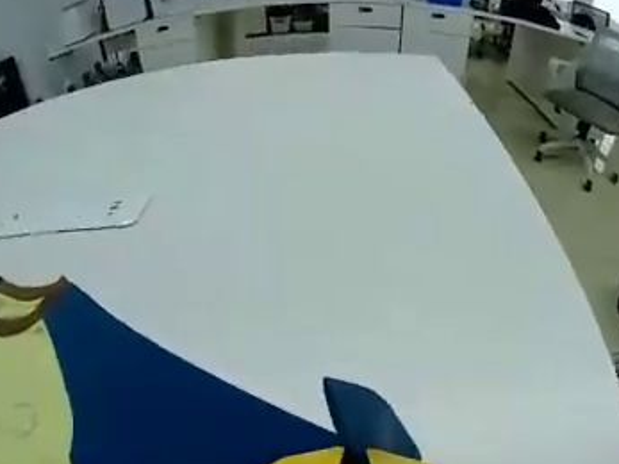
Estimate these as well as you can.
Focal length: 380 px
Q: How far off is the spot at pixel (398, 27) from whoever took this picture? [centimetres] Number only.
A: 185.8
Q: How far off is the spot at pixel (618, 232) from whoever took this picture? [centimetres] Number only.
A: 143.0
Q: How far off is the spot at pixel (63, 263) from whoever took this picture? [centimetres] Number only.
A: 35.3
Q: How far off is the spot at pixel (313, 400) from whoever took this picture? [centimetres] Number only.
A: 23.3
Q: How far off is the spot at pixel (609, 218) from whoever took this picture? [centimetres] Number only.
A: 151.4
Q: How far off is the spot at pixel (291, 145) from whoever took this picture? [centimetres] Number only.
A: 48.5
